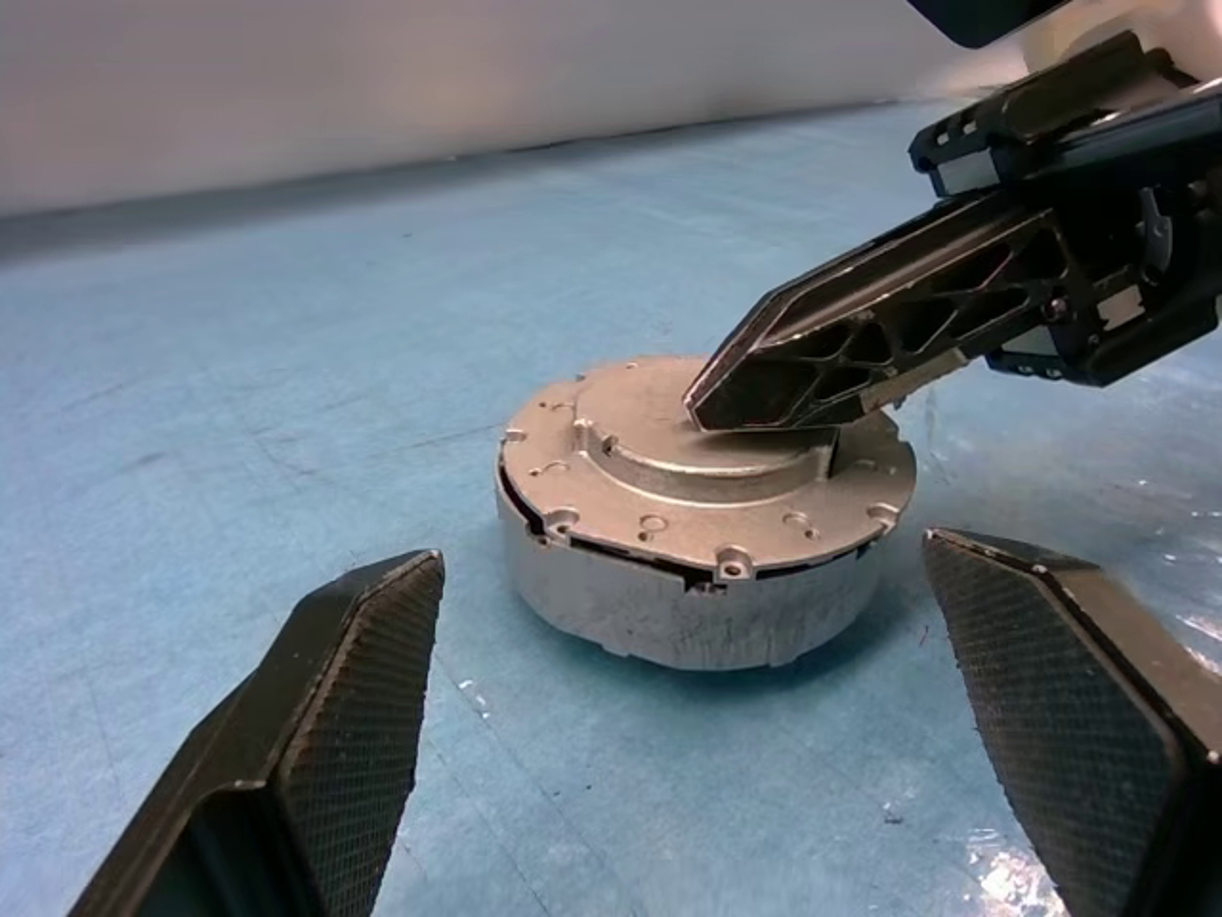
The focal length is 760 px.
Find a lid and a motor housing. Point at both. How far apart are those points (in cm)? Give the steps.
Lid: at (711, 465), depth ≈ 15.3 cm
Motor housing: at (669, 608), depth ≈ 14.9 cm
Offset across the image ≈ 3.0 cm
Depth offset = 15.3 - 14.9 = 0.4 cm
Total distance = √(offset across the image² + depth offset²) = √(3.0² + 0.4²) = 3.0 cm
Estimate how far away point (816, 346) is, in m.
0.14
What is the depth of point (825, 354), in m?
0.14
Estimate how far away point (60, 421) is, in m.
0.27
